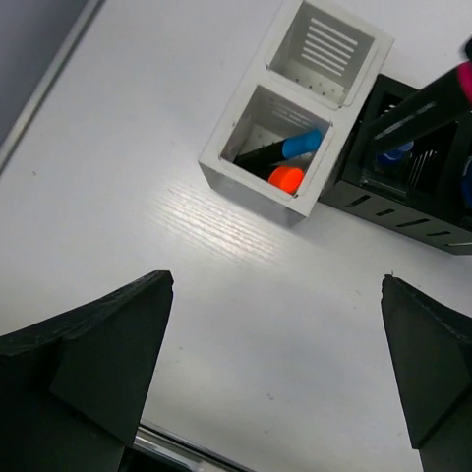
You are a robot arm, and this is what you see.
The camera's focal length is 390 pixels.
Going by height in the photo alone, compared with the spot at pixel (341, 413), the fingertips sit higher.
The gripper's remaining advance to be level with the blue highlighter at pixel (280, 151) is 22.5cm.
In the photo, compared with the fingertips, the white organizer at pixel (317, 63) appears higher.
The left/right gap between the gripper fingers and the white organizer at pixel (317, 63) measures 3.3cm to the right.
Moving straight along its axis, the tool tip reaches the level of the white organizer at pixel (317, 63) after 34.8cm.
